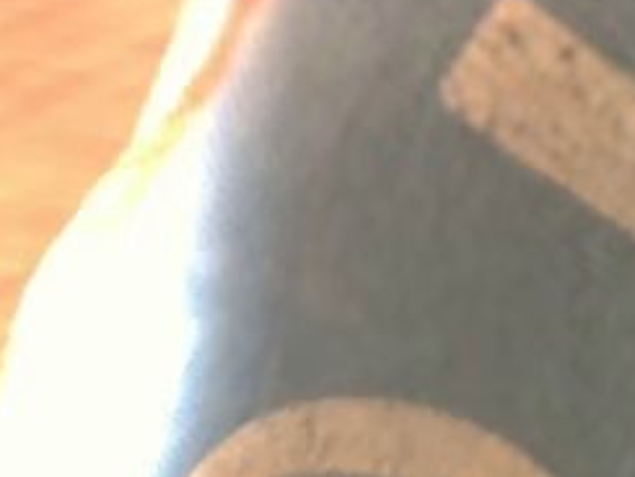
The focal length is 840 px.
(1) How far does the point at (76, 211) lie from the point of view of this shot?
Solution: Somewhere near 0.106 m.
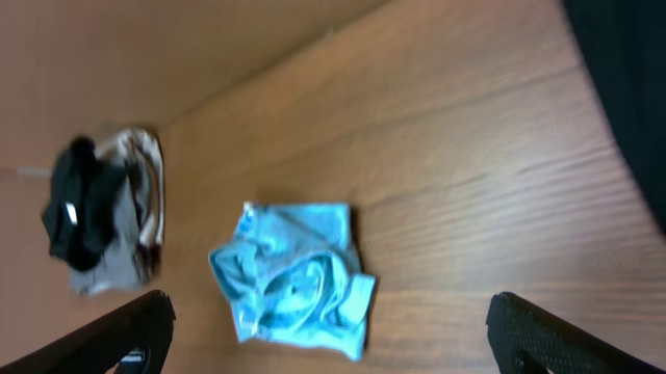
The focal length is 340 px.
(2) How far does the point at (224, 287) lie from the point of view of this shot?
Solution: Somewhere near 0.480 m.
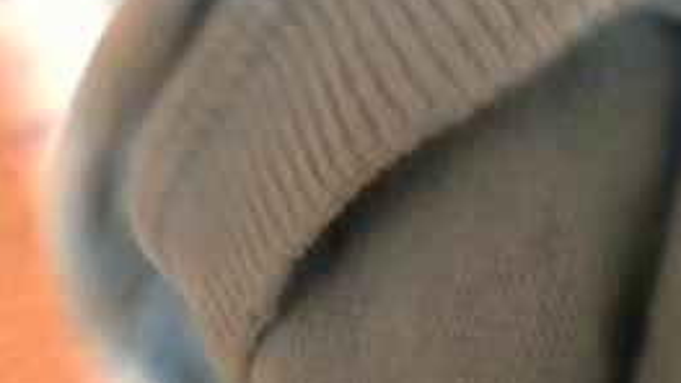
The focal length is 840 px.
(3) How far does the point at (407, 229) lie from the point of view of this shot?
Solution: Somewhere near 0.070 m.
